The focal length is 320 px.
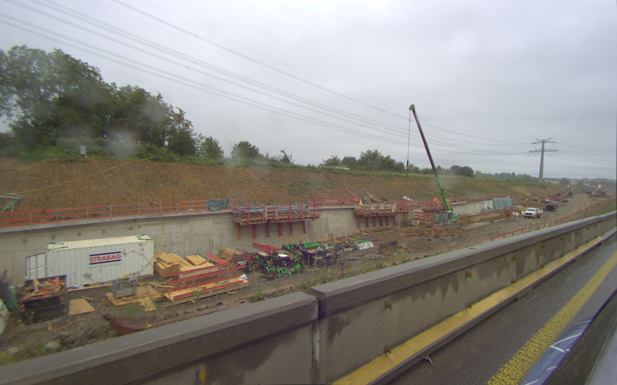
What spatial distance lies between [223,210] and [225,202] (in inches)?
34.7

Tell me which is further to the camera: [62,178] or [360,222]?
[360,222]

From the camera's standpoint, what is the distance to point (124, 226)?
28.9 metres

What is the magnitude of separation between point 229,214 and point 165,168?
1162 centimetres

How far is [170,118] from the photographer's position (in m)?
57.5

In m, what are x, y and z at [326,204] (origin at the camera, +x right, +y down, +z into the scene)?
(3.11, 2.09, 45.50)

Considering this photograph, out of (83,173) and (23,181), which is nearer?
(23,181)

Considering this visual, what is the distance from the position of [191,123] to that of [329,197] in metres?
26.9

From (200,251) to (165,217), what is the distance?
190 inches

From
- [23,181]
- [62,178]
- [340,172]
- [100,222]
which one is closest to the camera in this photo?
[100,222]

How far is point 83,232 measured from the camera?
2697 centimetres

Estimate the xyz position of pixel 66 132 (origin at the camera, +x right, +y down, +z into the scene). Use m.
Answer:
(-32.99, -7.49, 44.19)

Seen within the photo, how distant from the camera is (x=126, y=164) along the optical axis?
125ft

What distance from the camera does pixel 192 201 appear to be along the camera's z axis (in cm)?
3225

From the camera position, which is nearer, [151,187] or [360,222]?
[151,187]

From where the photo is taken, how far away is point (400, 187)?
66791 mm

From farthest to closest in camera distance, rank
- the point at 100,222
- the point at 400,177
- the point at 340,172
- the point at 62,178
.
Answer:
1. the point at 400,177
2. the point at 340,172
3. the point at 62,178
4. the point at 100,222

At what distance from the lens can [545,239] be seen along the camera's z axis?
5.41 metres

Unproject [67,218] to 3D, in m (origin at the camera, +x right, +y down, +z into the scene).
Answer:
(-20.92, 2.55, 28.17)

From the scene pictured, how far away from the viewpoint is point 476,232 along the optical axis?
1803 inches

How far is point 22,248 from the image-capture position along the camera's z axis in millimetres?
24599

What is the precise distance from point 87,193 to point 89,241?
12.1 m

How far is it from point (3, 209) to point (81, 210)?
18.0 ft
